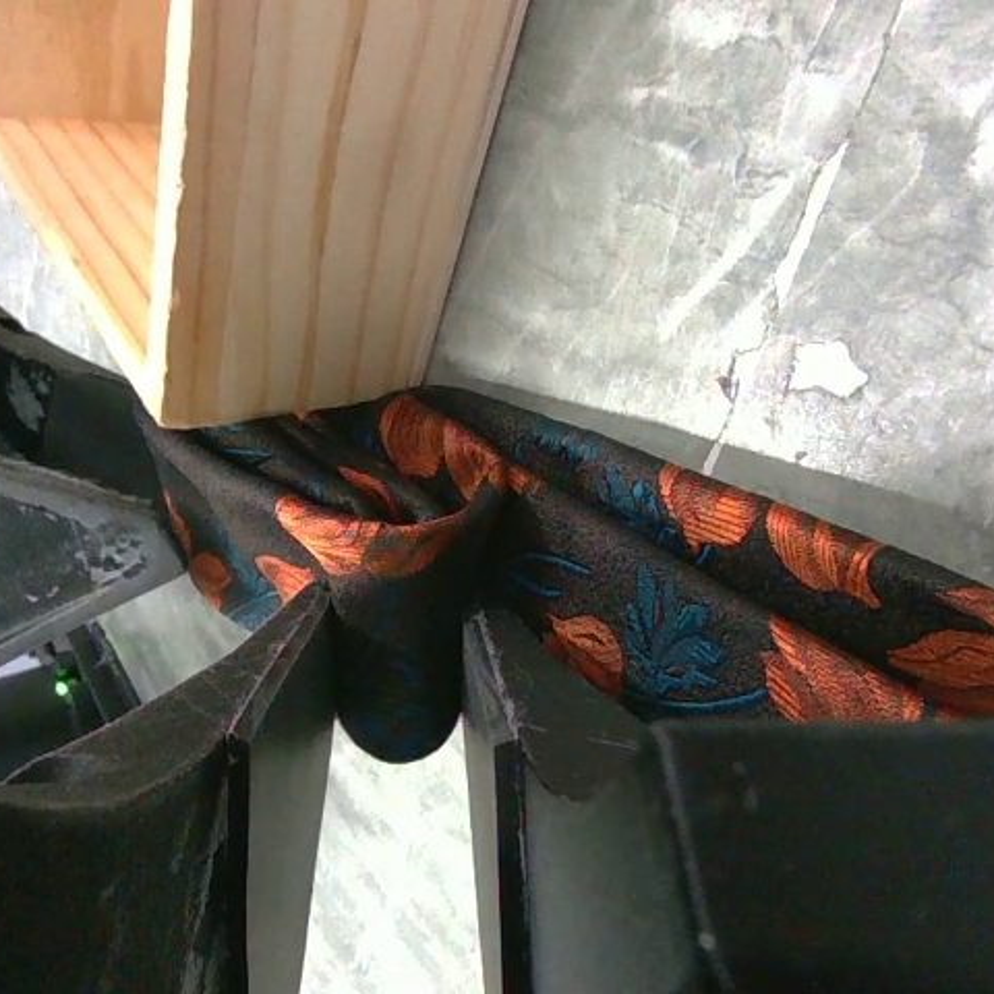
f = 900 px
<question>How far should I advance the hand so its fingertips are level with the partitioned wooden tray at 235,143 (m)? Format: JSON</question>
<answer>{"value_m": 0.024}</answer>
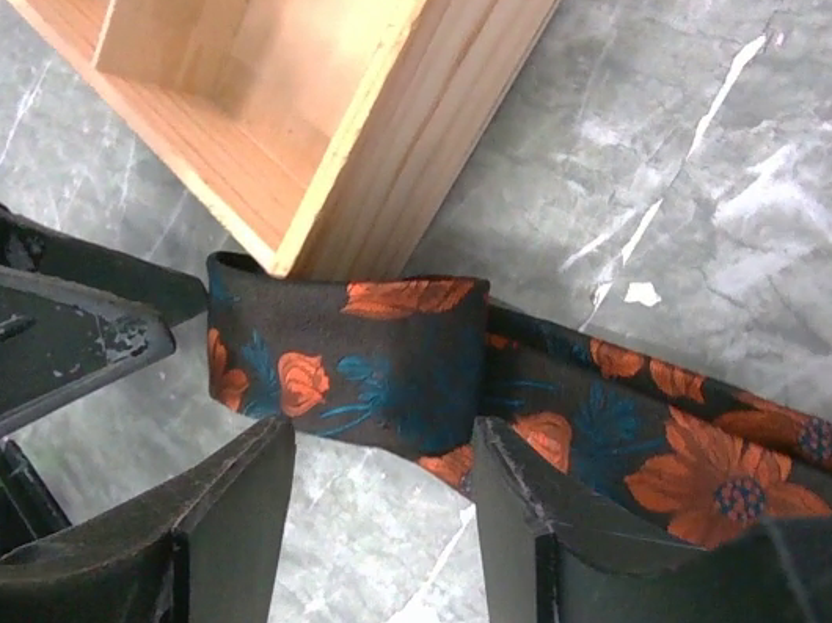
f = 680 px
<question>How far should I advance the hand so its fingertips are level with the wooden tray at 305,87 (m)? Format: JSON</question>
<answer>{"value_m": 0.133}</answer>
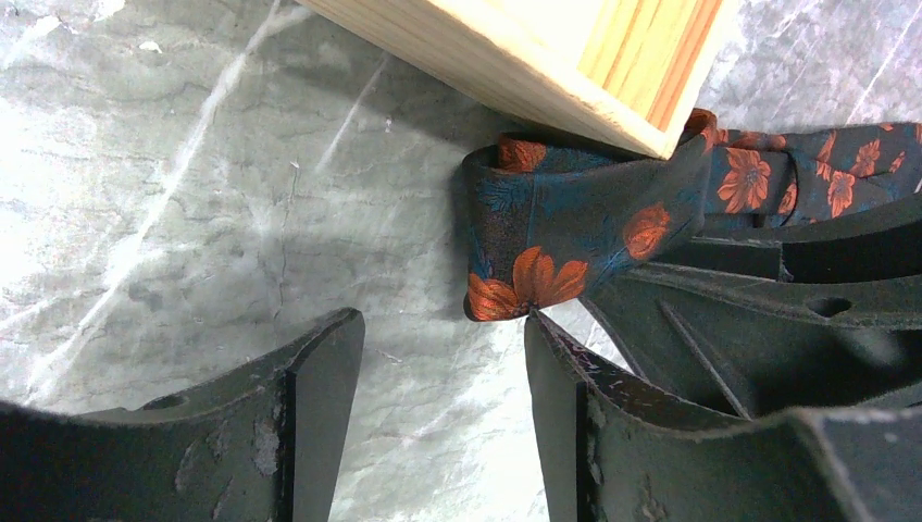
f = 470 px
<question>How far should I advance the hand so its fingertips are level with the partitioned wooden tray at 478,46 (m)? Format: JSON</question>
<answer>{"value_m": 0.015}</answer>
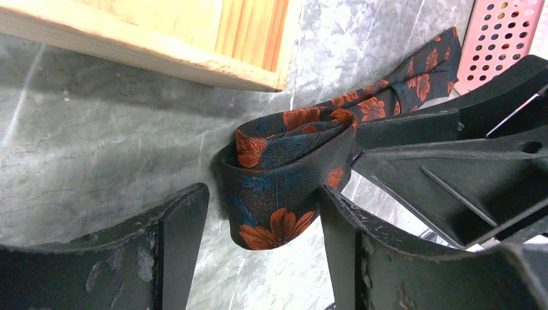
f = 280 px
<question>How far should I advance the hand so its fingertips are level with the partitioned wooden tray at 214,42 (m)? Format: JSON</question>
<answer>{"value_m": 0.047}</answer>
